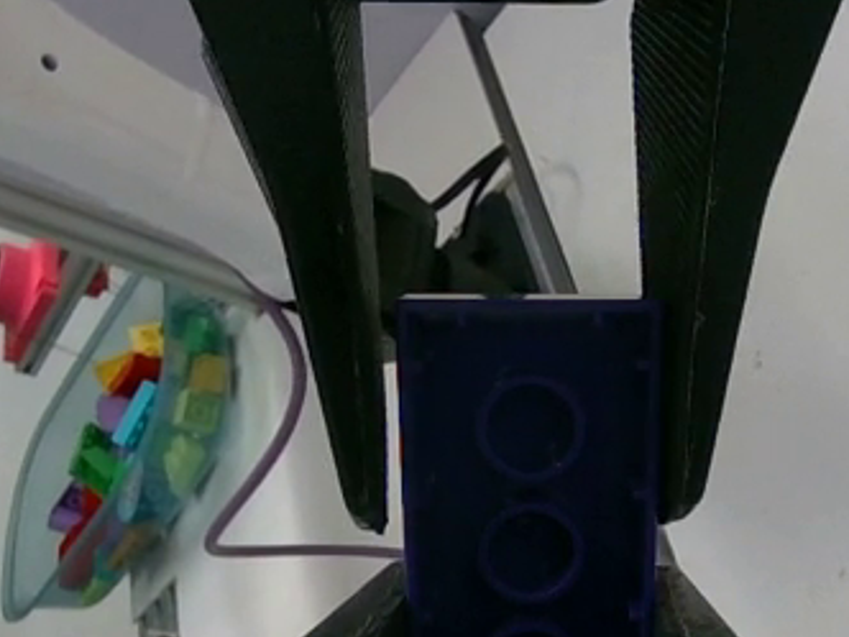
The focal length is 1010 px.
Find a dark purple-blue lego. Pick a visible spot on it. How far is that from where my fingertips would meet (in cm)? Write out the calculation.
Where the fingertips would meet: at (536, 582), depth ≈ 14.9 cm
Dark purple-blue lego: at (528, 397), depth ≈ 12.1 cm
Ahead = object depth − fingertip depth = 12.1 − 14.9 = -2.8 cm
Right of the fingertips ≈ 0.0 cm
Down from the fingertips ≈ -2.6 cm
Distance = √(ahead² + right² + down²) = √((-2.8)² + 0.0² + (-2.6)²) = 3.8 cm
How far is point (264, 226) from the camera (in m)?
0.475
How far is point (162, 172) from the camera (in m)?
0.432
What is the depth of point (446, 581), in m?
0.126
